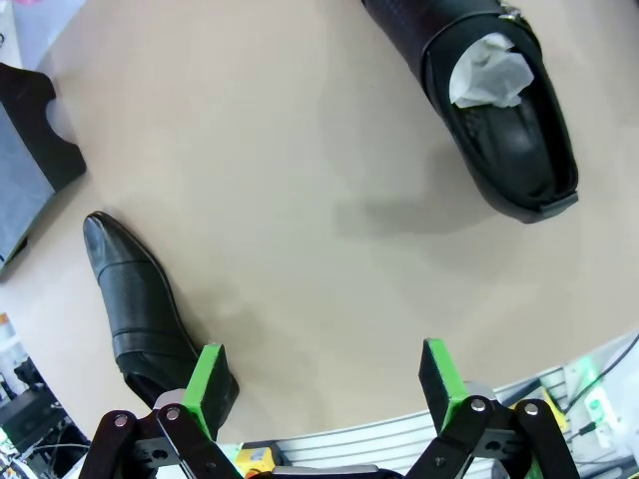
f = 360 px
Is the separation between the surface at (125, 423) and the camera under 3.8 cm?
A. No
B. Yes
A
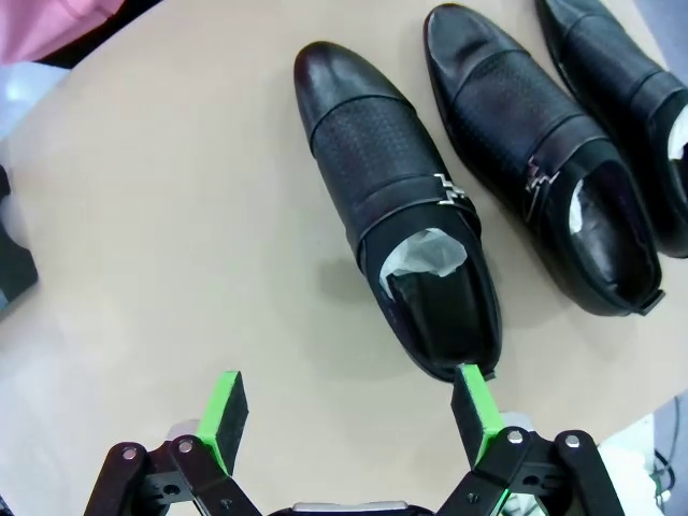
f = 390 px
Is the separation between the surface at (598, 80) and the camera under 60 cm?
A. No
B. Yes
B
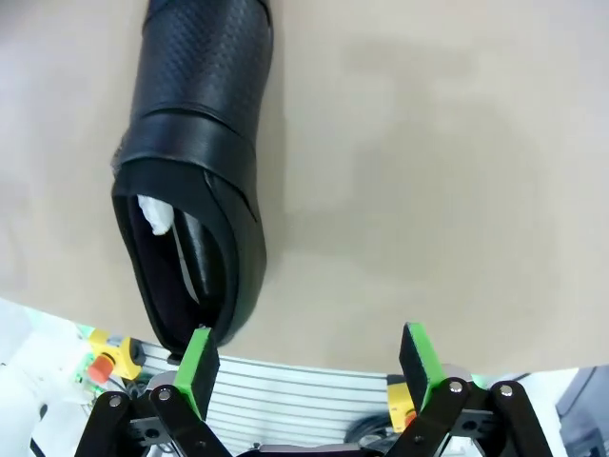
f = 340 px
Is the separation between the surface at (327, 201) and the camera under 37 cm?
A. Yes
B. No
A
